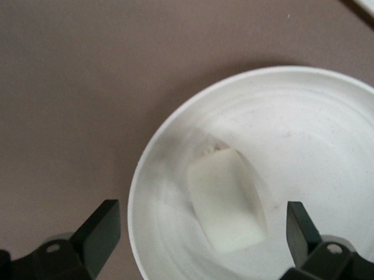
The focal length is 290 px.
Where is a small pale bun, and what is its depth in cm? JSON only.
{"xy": [226, 200], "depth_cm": 16.2}
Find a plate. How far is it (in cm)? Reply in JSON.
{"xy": [339, 151], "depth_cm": 19.6}
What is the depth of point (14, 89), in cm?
19.0
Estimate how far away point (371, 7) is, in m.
0.177
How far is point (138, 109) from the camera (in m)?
0.194
